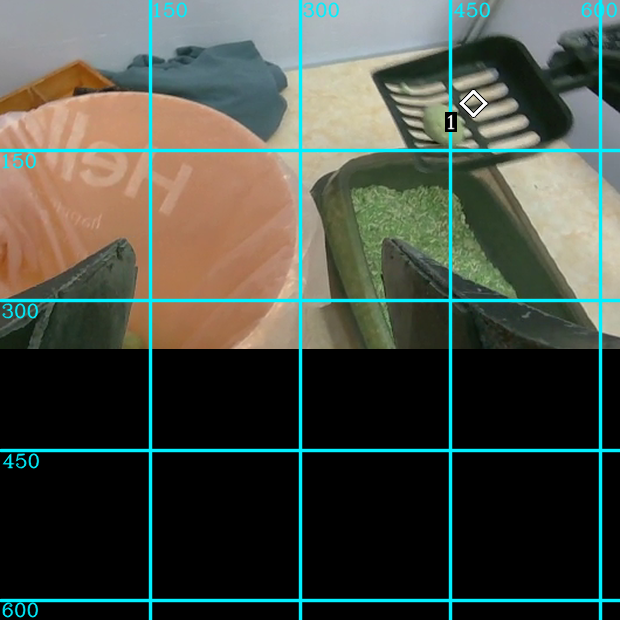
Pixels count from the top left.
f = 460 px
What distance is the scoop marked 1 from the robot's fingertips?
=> Distance is 10.4 in.
